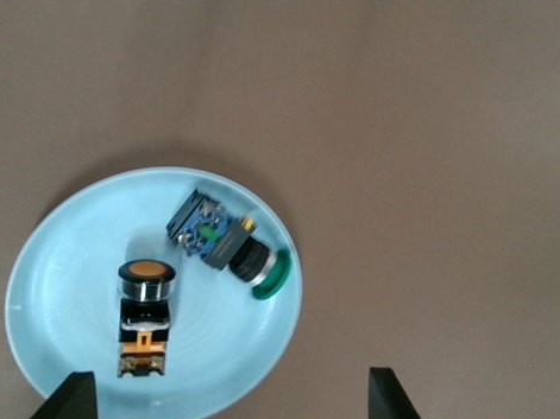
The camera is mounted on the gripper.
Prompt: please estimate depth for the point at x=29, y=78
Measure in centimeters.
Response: I'd say 24.9 centimeters.

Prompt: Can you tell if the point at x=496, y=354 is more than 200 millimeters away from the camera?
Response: yes

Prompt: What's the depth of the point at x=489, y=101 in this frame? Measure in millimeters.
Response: About 352 millimeters.

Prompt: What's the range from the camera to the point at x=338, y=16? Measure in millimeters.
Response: Somewhere near 296 millimeters.

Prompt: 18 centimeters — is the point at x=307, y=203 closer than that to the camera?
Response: no

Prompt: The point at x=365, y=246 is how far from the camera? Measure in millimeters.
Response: That's 353 millimeters.

